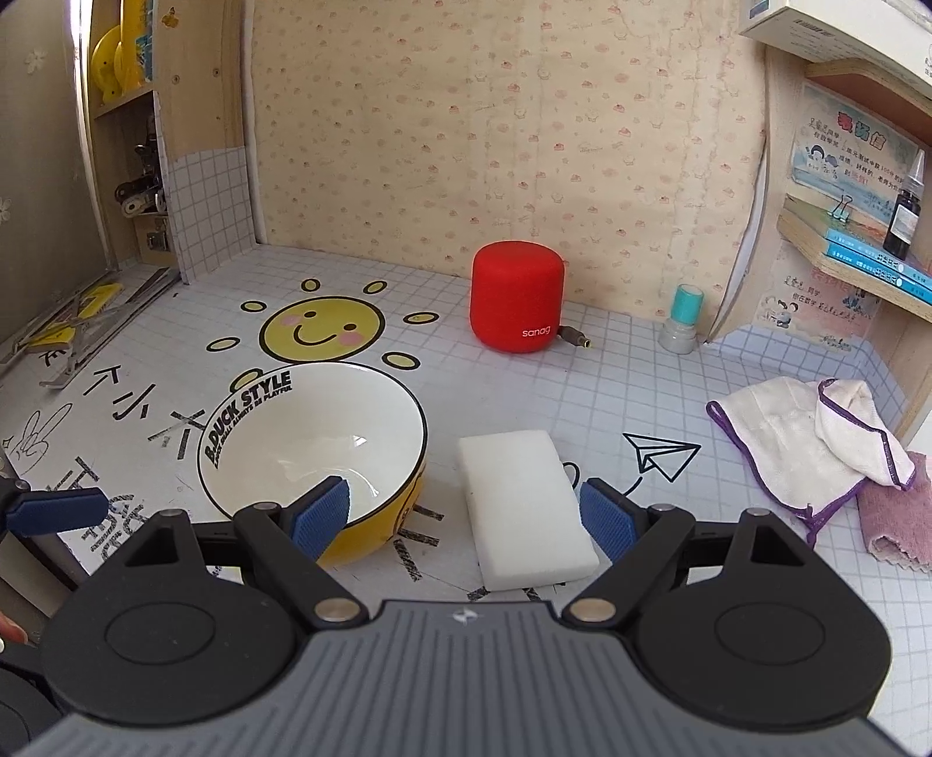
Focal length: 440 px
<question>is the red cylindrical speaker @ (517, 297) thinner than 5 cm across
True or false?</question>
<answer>False.</answer>
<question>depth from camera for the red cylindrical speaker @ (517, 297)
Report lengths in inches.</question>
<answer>13.3 in.</answer>
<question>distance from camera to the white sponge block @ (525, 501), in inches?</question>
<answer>9.1 in.</answer>
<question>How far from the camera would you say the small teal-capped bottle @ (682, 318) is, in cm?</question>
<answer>37.4 cm.</answer>
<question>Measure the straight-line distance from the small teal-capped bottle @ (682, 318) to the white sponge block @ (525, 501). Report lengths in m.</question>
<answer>0.257 m.</answer>
